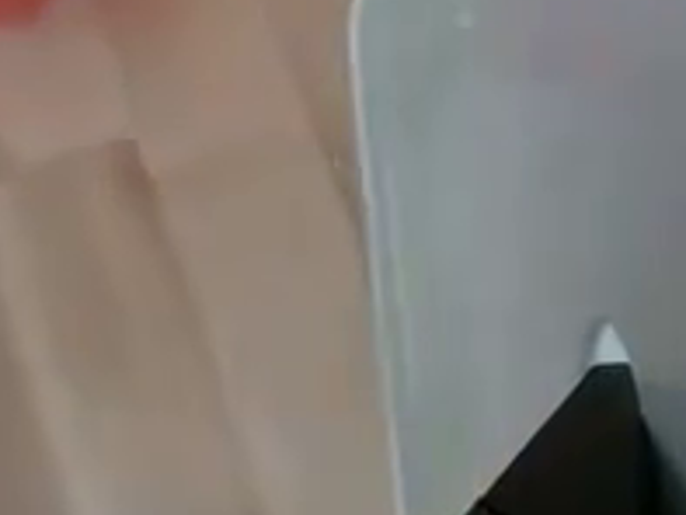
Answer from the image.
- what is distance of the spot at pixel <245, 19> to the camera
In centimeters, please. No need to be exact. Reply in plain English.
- The spot at pixel <245, 19> lies at roughly 31 centimeters from the camera.
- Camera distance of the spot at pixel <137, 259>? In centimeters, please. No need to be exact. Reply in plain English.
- The depth of the spot at pixel <137, 259> is 31 centimeters.
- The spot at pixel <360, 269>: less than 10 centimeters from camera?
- nope
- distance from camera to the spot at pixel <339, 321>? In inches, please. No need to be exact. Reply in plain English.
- Along the camera's viewing axis, the spot at pixel <339, 321> is 12 inches out.
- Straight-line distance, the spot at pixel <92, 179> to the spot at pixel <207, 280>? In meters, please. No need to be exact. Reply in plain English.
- The straight-line distance between the spot at pixel <92, 179> and the spot at pixel <207, 280> is 0.04 meters.
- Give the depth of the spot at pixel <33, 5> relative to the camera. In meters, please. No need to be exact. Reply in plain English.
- In camera coordinates, the spot at pixel <33, 5> has a depth of 0.31 meters.
